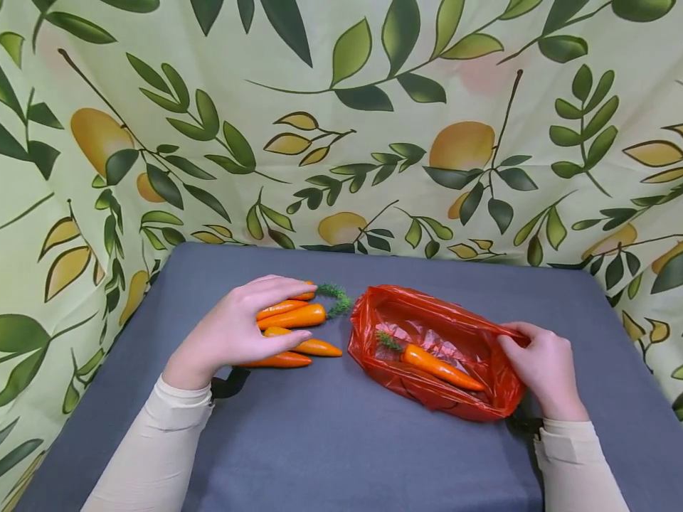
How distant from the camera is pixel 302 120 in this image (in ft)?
1.672

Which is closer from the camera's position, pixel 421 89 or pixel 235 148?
pixel 421 89

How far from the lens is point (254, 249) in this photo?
820mm

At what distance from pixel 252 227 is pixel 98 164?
0.301 meters

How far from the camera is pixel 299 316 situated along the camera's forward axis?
2.056 ft

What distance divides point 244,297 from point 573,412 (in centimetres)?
46.7

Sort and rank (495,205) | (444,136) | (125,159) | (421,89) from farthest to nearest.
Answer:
(495,205)
(125,159)
(444,136)
(421,89)

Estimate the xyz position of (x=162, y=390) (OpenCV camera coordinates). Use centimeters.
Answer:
(-20.8, 17.4, 38.2)

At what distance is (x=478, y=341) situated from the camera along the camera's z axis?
641mm

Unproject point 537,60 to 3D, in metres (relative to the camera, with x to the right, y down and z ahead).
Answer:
(0.248, -0.274, 0.418)

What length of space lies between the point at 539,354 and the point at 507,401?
0.092m

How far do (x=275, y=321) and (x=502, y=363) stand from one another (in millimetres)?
405

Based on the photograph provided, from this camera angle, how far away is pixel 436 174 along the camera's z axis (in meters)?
0.589

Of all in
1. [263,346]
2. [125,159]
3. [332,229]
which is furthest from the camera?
[332,229]

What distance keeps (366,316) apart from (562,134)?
0.458 metres

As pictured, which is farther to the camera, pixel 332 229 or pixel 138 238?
pixel 332 229

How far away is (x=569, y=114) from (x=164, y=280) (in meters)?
0.827

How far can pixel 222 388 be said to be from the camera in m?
0.444

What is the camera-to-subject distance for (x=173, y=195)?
0.687 m

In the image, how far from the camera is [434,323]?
0.656 meters

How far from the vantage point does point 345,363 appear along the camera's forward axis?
0.610m

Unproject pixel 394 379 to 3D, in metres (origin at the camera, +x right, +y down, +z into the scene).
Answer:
(0.092, 0.239, 0.574)

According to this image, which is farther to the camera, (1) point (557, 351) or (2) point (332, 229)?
(2) point (332, 229)
